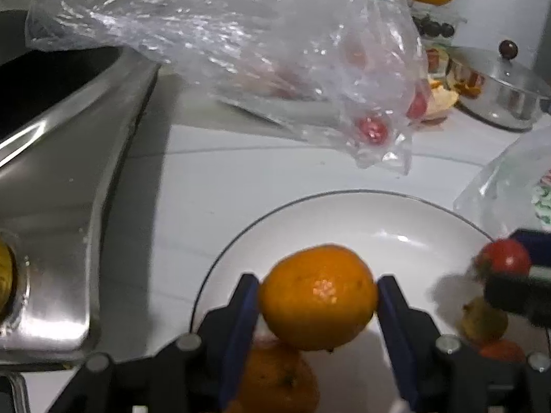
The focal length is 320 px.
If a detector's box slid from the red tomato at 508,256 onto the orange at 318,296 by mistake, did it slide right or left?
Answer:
left
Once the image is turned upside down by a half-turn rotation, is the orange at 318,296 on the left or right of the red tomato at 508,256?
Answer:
right
